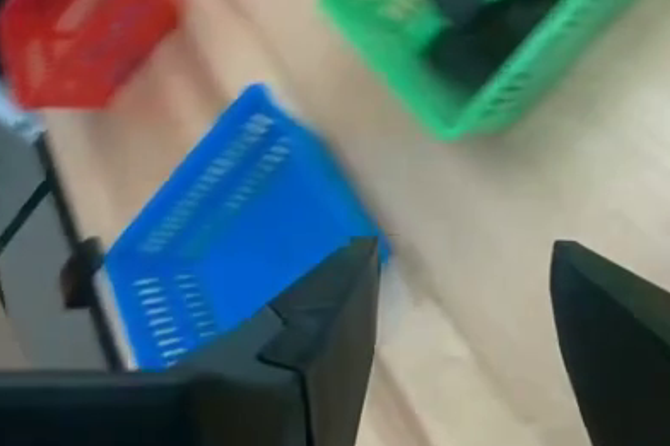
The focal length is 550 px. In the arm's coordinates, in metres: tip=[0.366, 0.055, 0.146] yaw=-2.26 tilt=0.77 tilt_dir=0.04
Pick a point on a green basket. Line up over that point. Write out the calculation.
Green basket: at (375, 4)
Going straight down, the gripper lands at: (636, 264)
Offset right in the picture ≈ -0.115 m
Offset up in the picture ≈ 0.135 m
Picture right, in the arm's axes = (cos(yaw), sin(yaw)) = (cos(-2.26), sin(-2.26)) = (-0.636, -0.772)
Picture up, in the arm's axes = (-sin(yaw), cos(yaw)) = (0.772, -0.636)
Move = offset right × picture right + offset up × picture up = -0.115 × (-0.636, -0.772) + 0.135 × (0.772, -0.636) = (0.177, 0.003) m
New position = tip + move = (0.366, 0.055) + (0.177, 0.003) = (0.543, 0.058) m
Distance to move = √(0.177² + 0.003²) = 0.177 m
Lined up to begin with (within 0.02 m)? 0.177 ≥ 0.02, so no
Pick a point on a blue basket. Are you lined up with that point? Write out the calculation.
Blue basket: at (253, 211)
Going straight down, the gripper lands at: (636, 264)
Offset right in the picture ≈ -0.222 m
Offset up in the picture ≈ 0.033 m
Picture right, in the arm's axes = (cos(yaw), sin(yaw)) = (cos(-2.26), sin(-2.26)) = (-0.636, -0.772)
Picture up, in the arm's axes = (-sin(yaw), cos(yaw)) = (0.772, -0.636)
Move = offset right × picture right + offset up × picture up = -0.222 × (-0.636, -0.772) + 0.033 × (0.772, -0.636) = (0.167, 0.150) m
New position = tip + move = (0.366, 0.055) + (0.167, 0.150) = (0.533, 0.205) m
Distance to move = √(0.167² + 0.150²) = 0.224 m
Lined up (within 0.02 m)? 0.224 ≥ 0.02, so no
